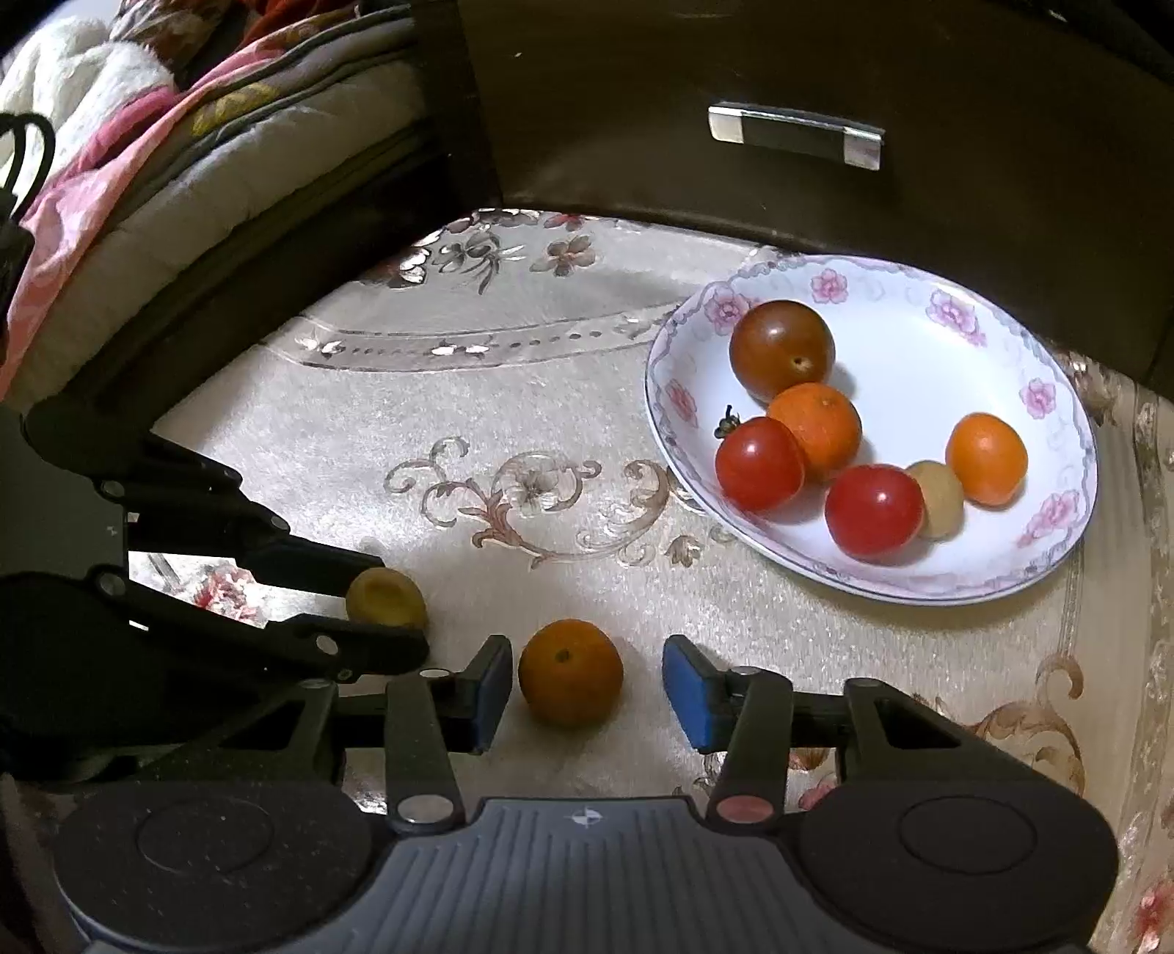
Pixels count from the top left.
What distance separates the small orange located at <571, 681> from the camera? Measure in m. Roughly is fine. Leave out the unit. 0.14
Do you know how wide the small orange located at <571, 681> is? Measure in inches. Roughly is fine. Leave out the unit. 1
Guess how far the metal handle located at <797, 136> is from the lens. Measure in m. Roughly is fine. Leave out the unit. 0.20
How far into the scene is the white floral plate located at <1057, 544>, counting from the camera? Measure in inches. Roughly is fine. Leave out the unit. 5
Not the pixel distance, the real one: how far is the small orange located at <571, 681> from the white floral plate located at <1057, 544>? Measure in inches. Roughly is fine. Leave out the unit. 6
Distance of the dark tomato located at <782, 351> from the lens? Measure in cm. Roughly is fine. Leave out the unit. 18
